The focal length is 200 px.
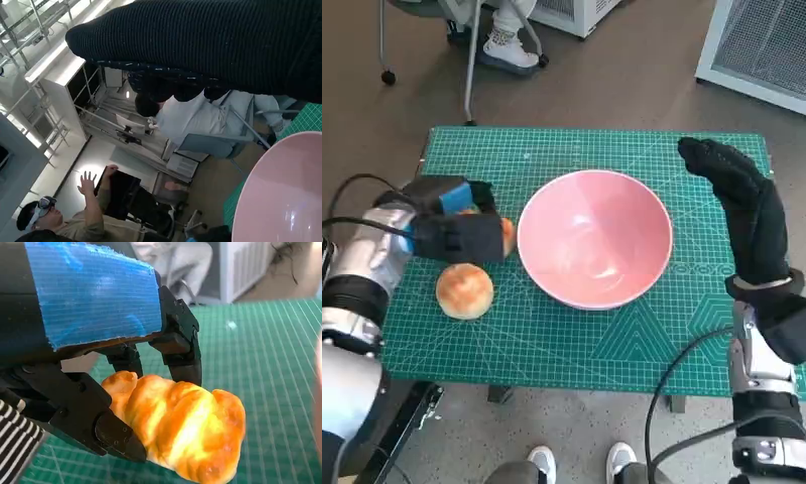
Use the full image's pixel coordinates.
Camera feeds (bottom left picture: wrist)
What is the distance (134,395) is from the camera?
0.355ft

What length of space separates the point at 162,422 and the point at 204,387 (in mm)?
157

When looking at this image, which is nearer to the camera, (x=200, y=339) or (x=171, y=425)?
(x=171, y=425)

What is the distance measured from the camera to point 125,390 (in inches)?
4.49

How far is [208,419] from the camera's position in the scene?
3.76 inches

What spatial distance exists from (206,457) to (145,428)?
3.1cm

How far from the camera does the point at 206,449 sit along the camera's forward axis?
9.0 cm

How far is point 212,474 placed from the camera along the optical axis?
0.085 meters

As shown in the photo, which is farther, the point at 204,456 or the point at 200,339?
the point at 200,339

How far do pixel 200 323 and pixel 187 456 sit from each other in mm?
293

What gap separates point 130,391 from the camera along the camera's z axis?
0.373 feet

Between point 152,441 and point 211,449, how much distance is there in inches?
1.10

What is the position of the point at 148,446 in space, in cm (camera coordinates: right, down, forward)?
(-0.6, 4.0, 9.6)

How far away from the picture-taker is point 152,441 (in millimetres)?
96

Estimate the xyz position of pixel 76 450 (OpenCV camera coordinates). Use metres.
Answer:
(-0.089, 0.092, 0.209)

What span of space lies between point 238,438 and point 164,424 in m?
0.035

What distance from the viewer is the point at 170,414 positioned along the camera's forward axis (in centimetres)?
9.7

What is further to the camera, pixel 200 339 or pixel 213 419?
pixel 200 339

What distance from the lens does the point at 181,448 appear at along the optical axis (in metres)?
0.090

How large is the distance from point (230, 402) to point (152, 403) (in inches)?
1.61

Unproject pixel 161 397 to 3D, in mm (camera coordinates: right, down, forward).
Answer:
(0, 18, 106)
